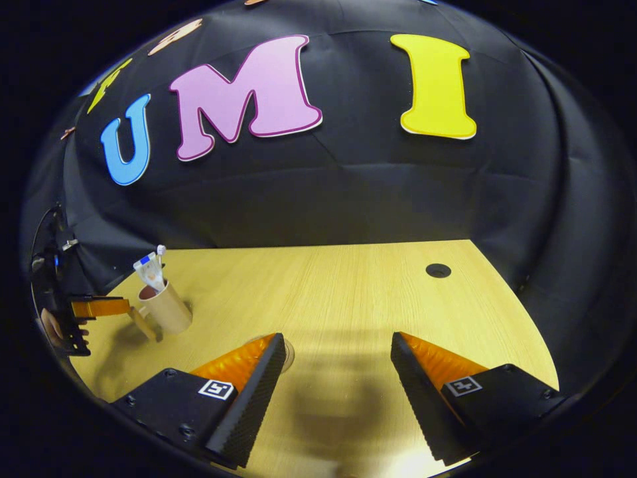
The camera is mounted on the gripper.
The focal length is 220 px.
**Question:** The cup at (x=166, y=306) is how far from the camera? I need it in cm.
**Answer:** 30.0 cm.

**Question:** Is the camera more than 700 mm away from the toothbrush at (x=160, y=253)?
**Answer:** No.

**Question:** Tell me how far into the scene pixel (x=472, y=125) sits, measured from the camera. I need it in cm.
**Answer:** 29.7 cm.

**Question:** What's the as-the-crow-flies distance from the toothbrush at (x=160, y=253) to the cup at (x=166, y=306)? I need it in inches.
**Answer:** 4.3 in.

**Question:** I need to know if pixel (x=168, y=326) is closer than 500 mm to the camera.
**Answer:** Yes.

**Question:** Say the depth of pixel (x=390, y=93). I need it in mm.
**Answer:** 307 mm.

